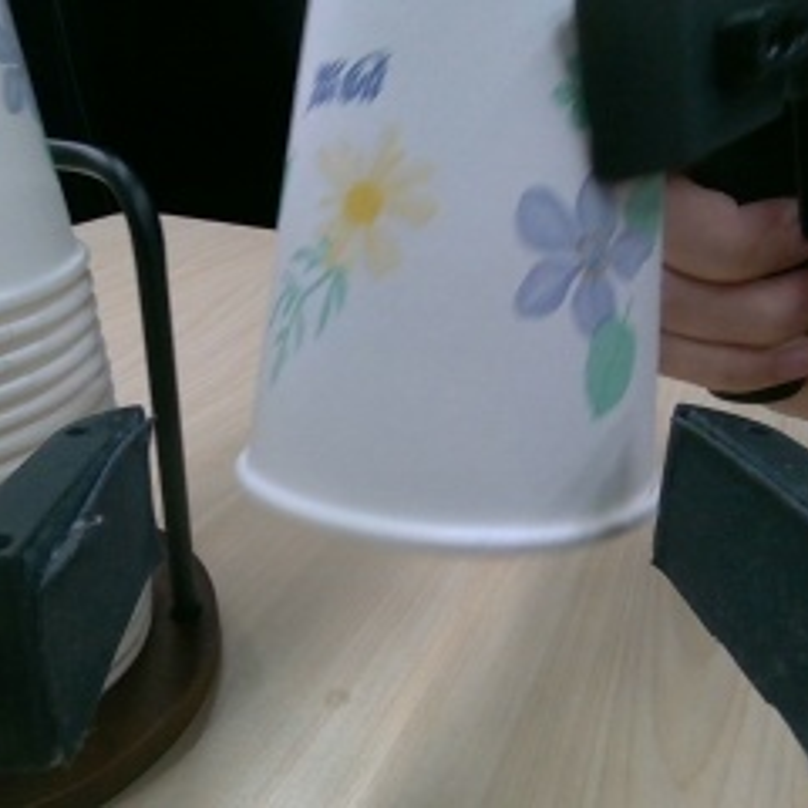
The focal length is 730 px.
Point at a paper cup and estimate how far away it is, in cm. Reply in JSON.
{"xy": [456, 422], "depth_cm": 9.7}
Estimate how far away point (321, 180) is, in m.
0.101
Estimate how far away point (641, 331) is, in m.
0.104
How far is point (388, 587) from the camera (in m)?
0.227
